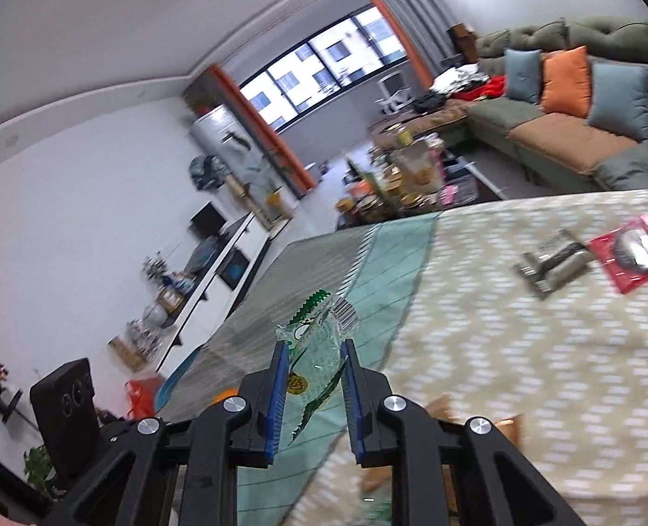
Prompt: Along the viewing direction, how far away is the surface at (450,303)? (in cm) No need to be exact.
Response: 22 cm

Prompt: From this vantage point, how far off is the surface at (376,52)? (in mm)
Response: 3368 mm

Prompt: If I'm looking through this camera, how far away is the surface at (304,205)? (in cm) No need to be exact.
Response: 340 cm

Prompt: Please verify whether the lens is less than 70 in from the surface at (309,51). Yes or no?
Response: no

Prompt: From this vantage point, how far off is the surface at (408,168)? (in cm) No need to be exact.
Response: 102 cm

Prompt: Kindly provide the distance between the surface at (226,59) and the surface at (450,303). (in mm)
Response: 4117 mm

